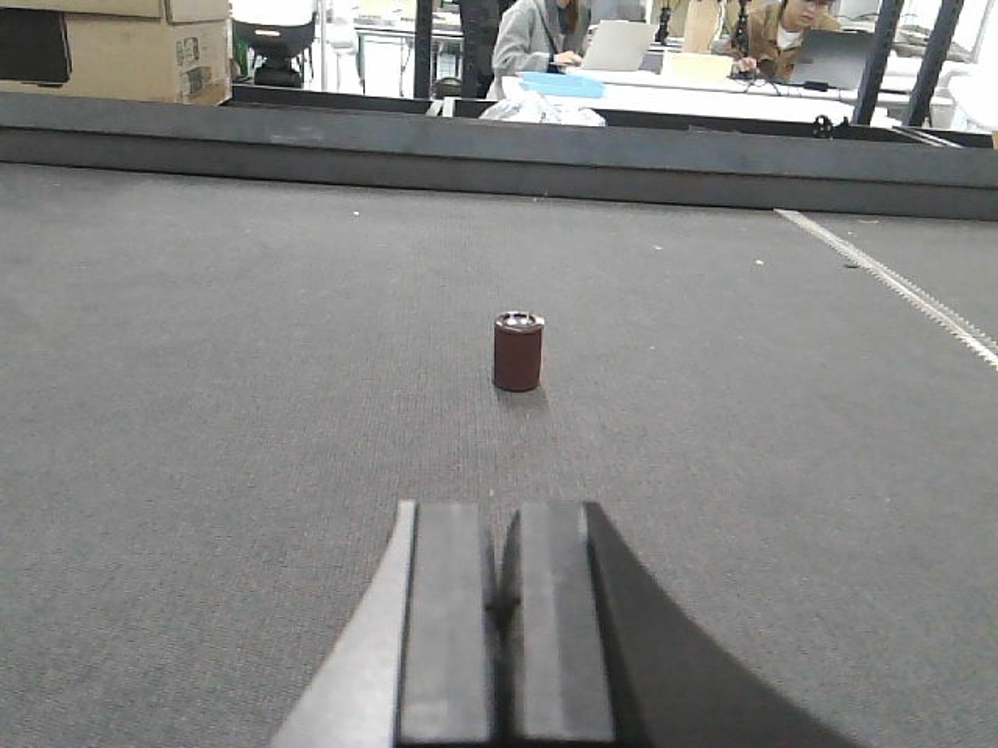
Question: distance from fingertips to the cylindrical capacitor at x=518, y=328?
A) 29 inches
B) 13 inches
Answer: B)

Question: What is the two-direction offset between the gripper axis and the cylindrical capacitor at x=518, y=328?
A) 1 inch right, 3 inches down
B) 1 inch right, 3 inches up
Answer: A)

